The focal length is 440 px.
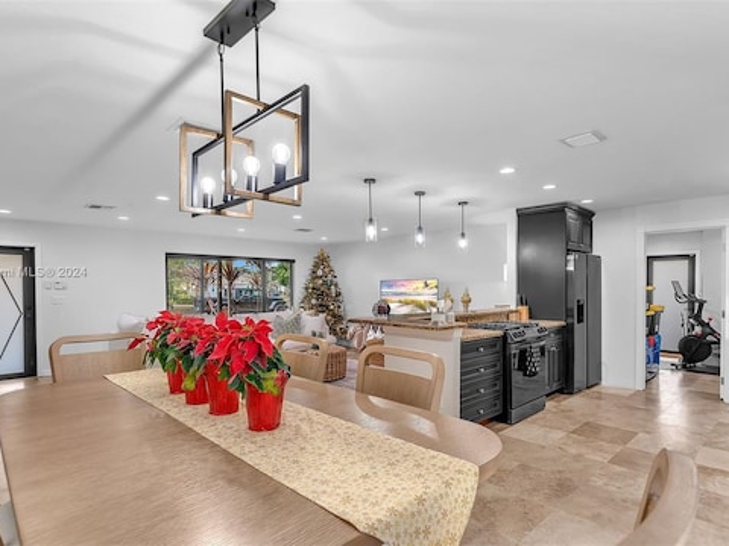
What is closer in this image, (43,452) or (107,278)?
(43,452)

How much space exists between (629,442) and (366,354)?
9.58 ft

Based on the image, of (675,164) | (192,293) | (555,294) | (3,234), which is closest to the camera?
(675,164)

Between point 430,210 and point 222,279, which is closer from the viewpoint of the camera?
point 430,210

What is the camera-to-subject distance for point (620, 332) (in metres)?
5.49

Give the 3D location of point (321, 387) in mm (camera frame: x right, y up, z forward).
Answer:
(-177, -473, 1830)

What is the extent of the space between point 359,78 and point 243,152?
141 cm

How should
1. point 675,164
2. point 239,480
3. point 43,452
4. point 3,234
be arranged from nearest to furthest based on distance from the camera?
point 239,480
point 43,452
point 675,164
point 3,234

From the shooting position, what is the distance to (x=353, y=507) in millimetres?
855

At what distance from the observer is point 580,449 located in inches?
135

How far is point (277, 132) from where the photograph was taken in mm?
2841

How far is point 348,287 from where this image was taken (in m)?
9.73

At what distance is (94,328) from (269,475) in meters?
7.22

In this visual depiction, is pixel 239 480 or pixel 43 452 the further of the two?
pixel 43 452

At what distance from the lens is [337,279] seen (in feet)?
32.7

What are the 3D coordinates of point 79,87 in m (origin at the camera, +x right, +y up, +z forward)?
(-1.40, 0.91, 2.22)

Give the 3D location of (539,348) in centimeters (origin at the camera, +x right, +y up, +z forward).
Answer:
(182, -78, 454)

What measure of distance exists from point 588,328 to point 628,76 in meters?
3.98

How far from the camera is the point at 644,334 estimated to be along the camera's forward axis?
17.5 ft

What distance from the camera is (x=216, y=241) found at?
8.48 meters

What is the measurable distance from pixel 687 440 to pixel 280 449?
390 cm

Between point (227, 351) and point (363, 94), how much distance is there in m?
1.58

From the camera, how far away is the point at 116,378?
2108mm
